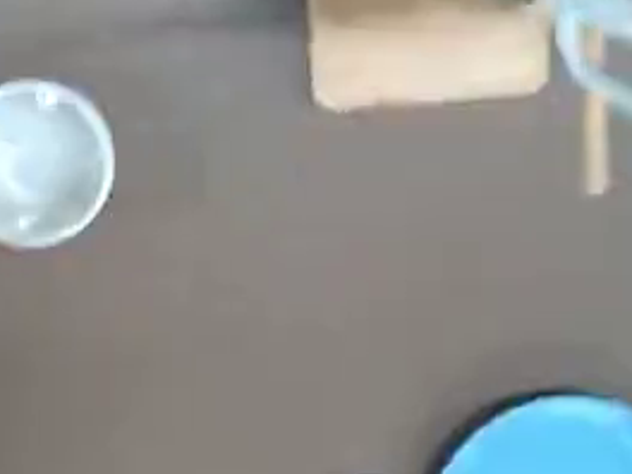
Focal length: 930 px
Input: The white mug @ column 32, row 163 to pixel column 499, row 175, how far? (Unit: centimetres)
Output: 32.2 centimetres
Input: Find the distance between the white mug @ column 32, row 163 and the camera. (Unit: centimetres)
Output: 59.4 centimetres
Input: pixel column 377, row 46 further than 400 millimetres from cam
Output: yes
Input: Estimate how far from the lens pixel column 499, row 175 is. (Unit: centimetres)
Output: 67.3 centimetres
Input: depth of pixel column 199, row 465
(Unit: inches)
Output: 26.8 inches
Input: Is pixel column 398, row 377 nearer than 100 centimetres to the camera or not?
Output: yes
